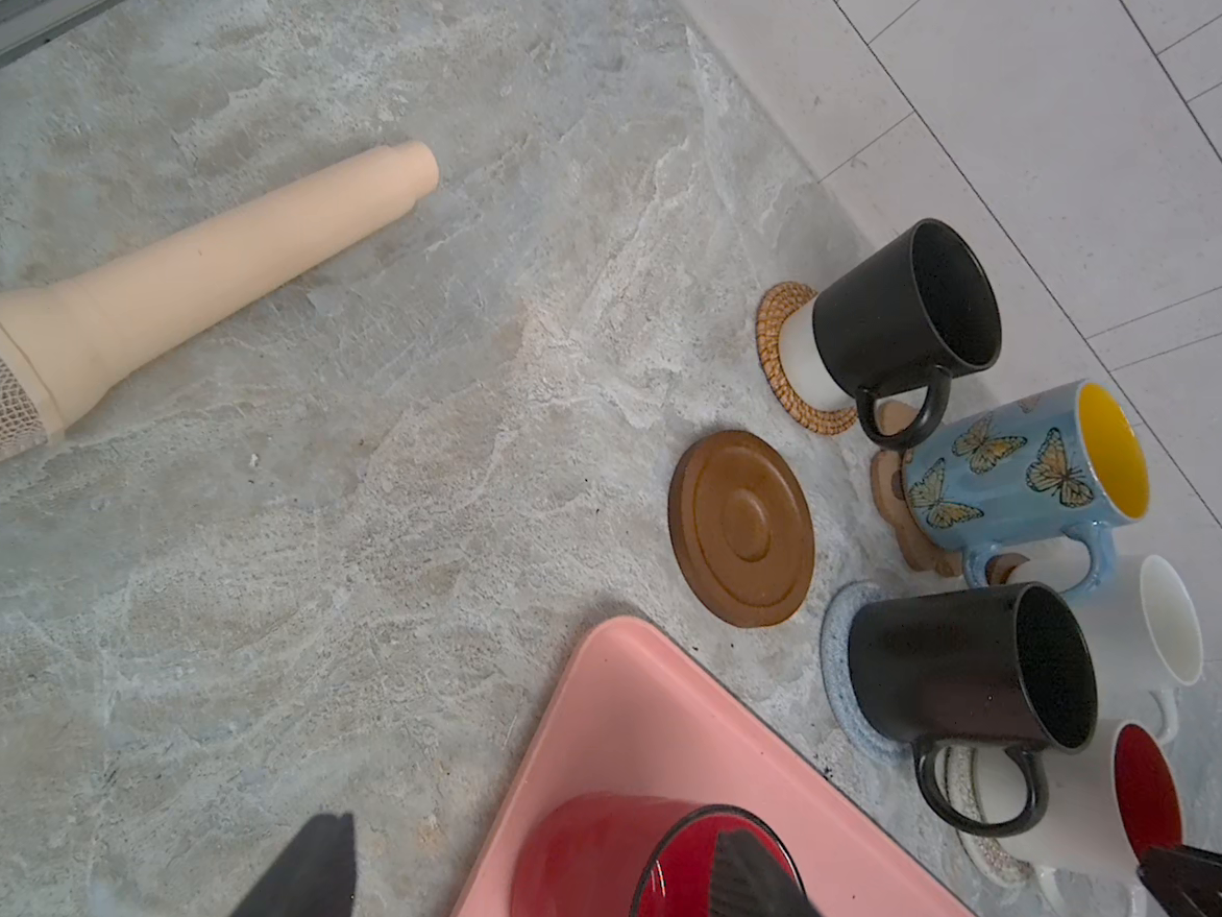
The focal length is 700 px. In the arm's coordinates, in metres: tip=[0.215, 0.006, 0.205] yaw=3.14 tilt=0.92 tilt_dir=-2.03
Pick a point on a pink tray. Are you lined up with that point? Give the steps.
Pink tray: at (645, 727)
Spot straight below the gripper: (244, 763)
Error right in the picture ≈ 0.188 m
Error up in the picture ≈ 0.007 m
Picture right, in the arm's axes = (cos(yaw), sin(yaw)) = (cos(3.14), sin(3.14)) = (-1.000, 0.002)
Picture up, in the arm's axes = (-sin(yaw), cos(yaw)) = (-0.002, -1.000)
Move = error right · picture right + error up · picture up = 0.188 · (-1.000, 0.002) + 0.007 · (-0.002, -1.000) = (-0.188, -0.007) m
Goal = tip + move = (0.215, 0.006) + (-0.188, -0.007) = (0.027, -0.001) m
Length of the move = √((-0.188)² + (-0.007)²) = 0.188 m
Lined up (within 0.02 m)? 0.188 ≥ 0.02, so no
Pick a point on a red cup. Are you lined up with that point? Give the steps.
Red cup: at (611, 884)
Spot straight below the gripper: (244, 763)
Error right in the picture ≈ 0.114 m
Error up in the picture ≈ -0.039 m
Picture right, in the arm's axes = (cos(yaw), sin(yaw)) = (cos(3.14), sin(3.14)) = (-1.000, 0.002)
Picture up, in the arm's axes = (-sin(yaw), cos(yaw)) = (-0.002, -1.000)
Move = error right · picture right + error up · picture up = 0.114 · (-1.000, 0.002) + (-0.039) · (-0.002, -1.000) = (-0.114, 0.039) m
Goal = tip + move = (0.215, 0.006) + (-0.114, 0.039) = (0.101, 0.045) m
Length of the move = √((-0.114)² + 0.039²) = 0.120 m
Lined up (within 0.02 m)? 0.120 ≥ 0.02, so no
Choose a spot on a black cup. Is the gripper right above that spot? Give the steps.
Black cup: at (973, 666)
Spot straight below the gripper: (244, 763)
Error right in the picture ≈ 0.350 m
Error up in the picture ≈ 0.034 m
Picture right, in the arm's axes = (cos(yaw), sin(yaw)) = (cos(3.14), sin(3.14)) = (-1.000, 0.002)
Picture up, in the arm's axes = (-sin(yaw), cos(yaw)) = (-0.002, -1.000)
Move = error right · picture right + error up · picture up = 0.350 · (-1.000, 0.002) + 0.034 · (-0.002, -1.000) = (-0.350, -0.033) m
Goal = tip + move = (0.215, 0.006) + (-0.350, -0.033) = (-0.135, -0.027) m
Length of the move = √((-0.350)² + (-0.033)²) = 0.352 m
Lined up (within 0.02 m)? 0.352 ≥ 0.02, so no
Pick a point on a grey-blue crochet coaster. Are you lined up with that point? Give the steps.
Grey-blue crochet coaster: at (861, 593)
Spot straight below the gripper: (244, 763)
Error right in the picture ≈ 0.372 m
Error up in the picture ≈ 0.080 m
Picture right, in the arm's axes = (cos(yaw), sin(yaw)) = (cos(3.14), sin(3.14)) = (-1.000, 0.002)
Picture up, in the arm's axes = (-sin(yaw), cos(yaw)) = (-0.002, -1.000)
Move = error right · picture right + error up · picture up = 0.372 · (-1.000, 0.002) + 0.080 · (-0.002, -1.000) = (-0.372, -0.079) m
Goal = tip + move = (0.215, 0.006) + (-0.372, -0.079) = (-0.157, -0.073) m
Length of the move = √((-0.372)² + (-0.079)²) = 0.380 m
Lined up (within 0.02 m)? 0.380 ≥ 0.02, so no
